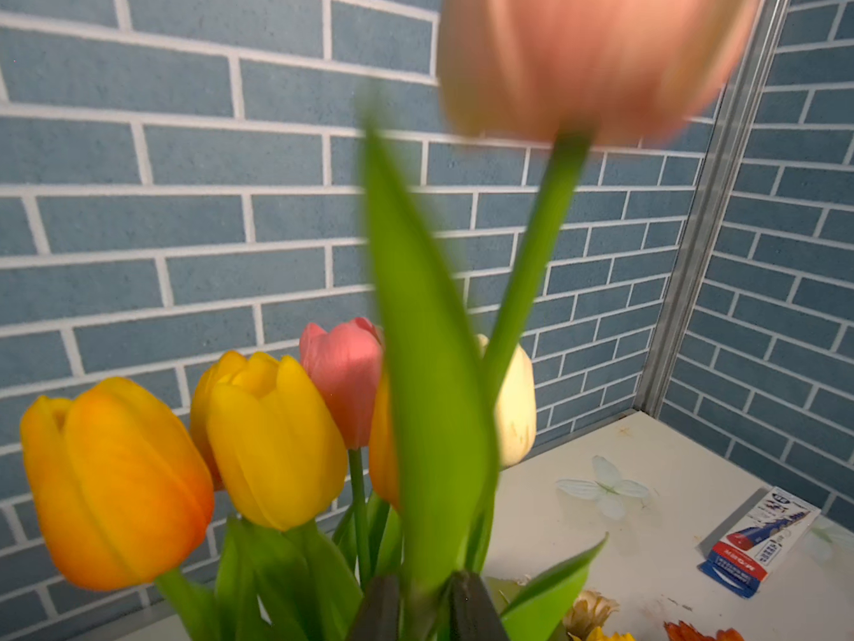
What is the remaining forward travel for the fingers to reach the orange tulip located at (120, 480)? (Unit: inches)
0.3in
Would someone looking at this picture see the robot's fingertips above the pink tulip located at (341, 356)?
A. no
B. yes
A.
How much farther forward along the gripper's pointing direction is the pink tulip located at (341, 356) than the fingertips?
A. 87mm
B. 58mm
B.
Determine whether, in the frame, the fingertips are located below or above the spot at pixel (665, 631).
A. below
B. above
B.
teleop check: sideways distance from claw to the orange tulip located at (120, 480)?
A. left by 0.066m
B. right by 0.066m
A.
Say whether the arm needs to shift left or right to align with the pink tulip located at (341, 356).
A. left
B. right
A.
